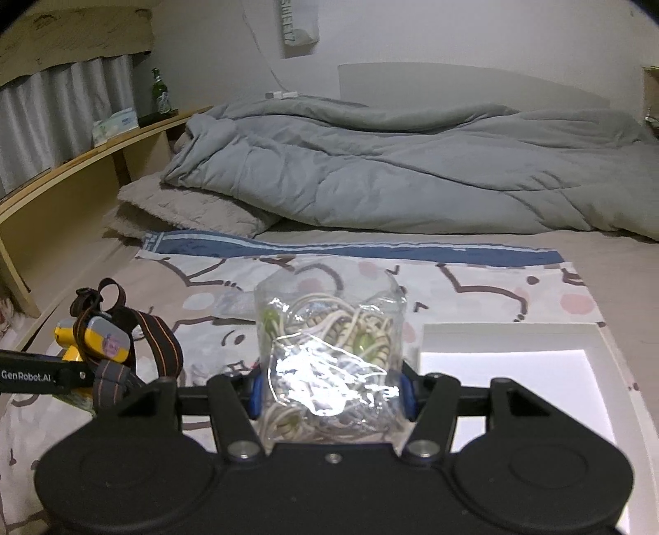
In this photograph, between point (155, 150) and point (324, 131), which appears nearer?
point (324, 131)

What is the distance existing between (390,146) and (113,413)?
2.644 feet

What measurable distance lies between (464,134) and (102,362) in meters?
0.956

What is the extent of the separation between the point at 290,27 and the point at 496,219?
928mm

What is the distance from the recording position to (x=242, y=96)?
3.435 ft

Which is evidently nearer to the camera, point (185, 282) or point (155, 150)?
point (185, 282)

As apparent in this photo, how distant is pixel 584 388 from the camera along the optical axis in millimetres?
288

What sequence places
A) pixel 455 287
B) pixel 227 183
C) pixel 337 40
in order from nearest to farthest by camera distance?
pixel 455 287 → pixel 227 183 → pixel 337 40

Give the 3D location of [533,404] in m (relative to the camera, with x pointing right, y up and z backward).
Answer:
(0.055, -0.033, -0.068)

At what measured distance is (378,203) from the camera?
0.661 m

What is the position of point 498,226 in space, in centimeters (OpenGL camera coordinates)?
(36.9, 13.5, -61.9)

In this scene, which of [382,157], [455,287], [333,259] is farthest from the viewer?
[382,157]

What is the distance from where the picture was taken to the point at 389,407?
4.37 inches

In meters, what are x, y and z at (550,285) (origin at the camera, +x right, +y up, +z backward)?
(0.372, 0.000, -0.438)

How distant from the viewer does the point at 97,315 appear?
0.165m

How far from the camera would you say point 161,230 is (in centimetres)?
68.6

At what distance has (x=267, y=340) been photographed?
0.419 ft

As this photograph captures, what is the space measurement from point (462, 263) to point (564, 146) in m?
0.636

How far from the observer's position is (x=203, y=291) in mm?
545

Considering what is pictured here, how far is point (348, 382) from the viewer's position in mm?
116

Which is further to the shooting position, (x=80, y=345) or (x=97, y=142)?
(x=97, y=142)

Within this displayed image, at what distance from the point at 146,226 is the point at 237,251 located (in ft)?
1.028

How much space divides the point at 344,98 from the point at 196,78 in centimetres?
66.5
